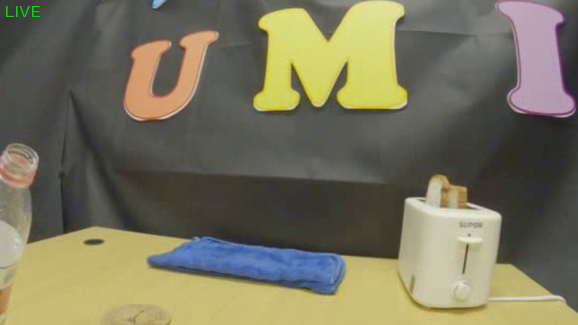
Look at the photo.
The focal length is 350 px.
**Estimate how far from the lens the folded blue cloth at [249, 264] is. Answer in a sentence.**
The folded blue cloth at [249, 264] has a depth from the camera of 570 mm.

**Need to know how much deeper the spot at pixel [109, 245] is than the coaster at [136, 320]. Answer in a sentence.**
Compared with the coaster at [136, 320], the spot at pixel [109, 245] is farther from the lens by 361 mm.

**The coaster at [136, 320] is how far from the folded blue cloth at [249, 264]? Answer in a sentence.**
As the crow flies, the folded blue cloth at [249, 264] to the coaster at [136, 320] is 248 mm.

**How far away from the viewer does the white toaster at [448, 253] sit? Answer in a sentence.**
From the viewpoint of this photo, the white toaster at [448, 253] is 427 mm away.

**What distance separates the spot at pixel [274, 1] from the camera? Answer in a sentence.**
The distance between the camera and the spot at pixel [274, 1] comes out to 843 mm.

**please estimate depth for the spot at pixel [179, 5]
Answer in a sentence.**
The distance between the lens and the spot at pixel [179, 5] is 974 mm.

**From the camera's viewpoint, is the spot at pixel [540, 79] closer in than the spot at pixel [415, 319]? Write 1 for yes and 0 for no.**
0

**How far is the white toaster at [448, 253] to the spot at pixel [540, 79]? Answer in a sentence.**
The actual distance between the white toaster at [448, 253] and the spot at pixel [540, 79] is close to 454 mm.

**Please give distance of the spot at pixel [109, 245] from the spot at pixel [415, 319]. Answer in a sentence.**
Measured in 3D, the distance from the spot at pixel [109, 245] to the spot at pixel [415, 319] is 699 mm.

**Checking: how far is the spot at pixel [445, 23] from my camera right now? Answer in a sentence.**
Relative to the camera, the spot at pixel [445, 23] sits at a depth of 646 mm.

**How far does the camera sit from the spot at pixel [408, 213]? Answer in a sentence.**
The image puts the spot at pixel [408, 213] at a depth of 596 mm.

